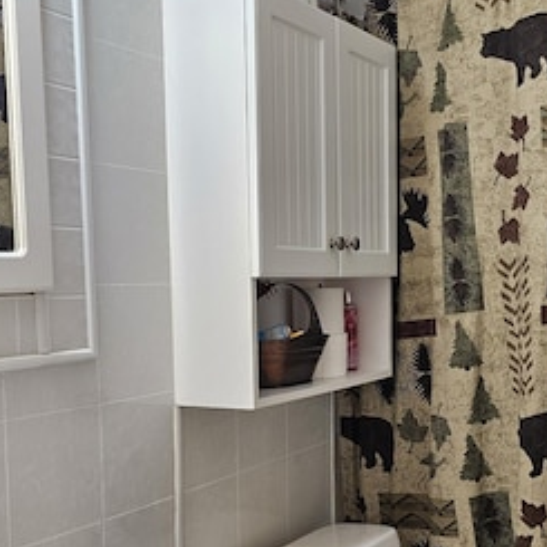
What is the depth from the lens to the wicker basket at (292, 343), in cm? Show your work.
Edges: (292, 283), (292, 387)
Physical span across the view ≈ 20.4 cm
Span in pixels = 387 - 283 = 104 px
Focal length ≈ 950 px
Depth = focal length × physical span / span in pixels = 950 × 20.4 / 104 = 186.3 cm
